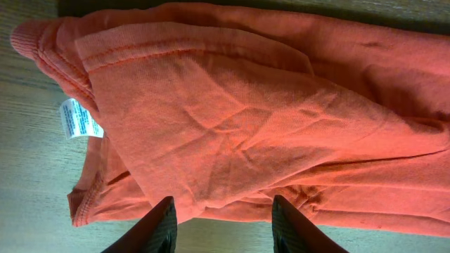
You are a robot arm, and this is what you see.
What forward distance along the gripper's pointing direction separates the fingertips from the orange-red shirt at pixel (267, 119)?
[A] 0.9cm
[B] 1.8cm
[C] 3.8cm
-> C
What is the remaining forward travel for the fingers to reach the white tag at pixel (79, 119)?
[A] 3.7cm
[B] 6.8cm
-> B
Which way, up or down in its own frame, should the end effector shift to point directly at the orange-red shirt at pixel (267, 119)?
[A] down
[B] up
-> B
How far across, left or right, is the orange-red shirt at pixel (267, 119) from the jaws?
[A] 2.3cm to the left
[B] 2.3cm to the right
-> B
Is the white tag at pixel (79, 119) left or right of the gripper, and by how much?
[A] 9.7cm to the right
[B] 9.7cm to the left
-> B
